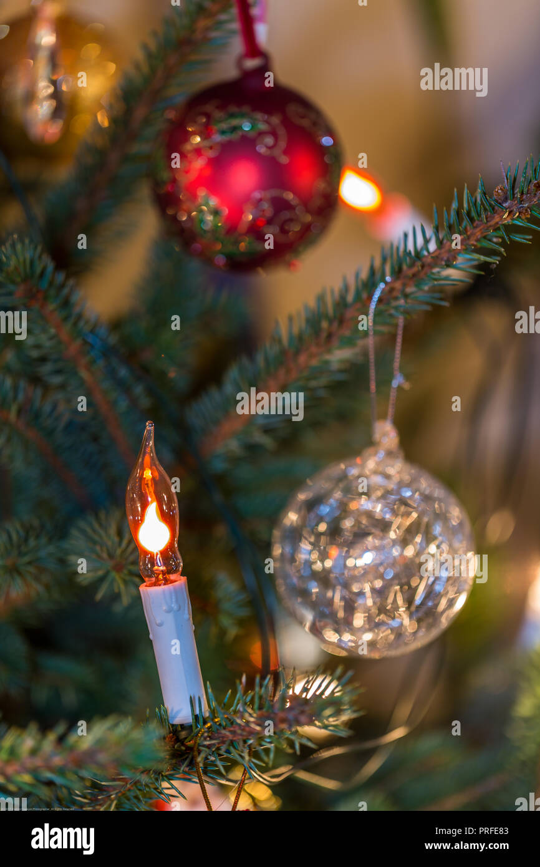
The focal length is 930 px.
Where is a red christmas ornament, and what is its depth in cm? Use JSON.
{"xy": [249, 173], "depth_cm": 33.2}
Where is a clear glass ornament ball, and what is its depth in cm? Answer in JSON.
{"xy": [375, 553], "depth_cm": 31.4}
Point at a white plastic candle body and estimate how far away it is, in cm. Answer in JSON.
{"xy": [173, 648], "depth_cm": 25.5}
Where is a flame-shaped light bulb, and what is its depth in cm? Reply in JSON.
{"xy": [153, 515], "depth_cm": 26.4}
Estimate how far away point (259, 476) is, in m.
0.429
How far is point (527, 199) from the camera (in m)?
0.265
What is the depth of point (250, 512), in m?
0.415
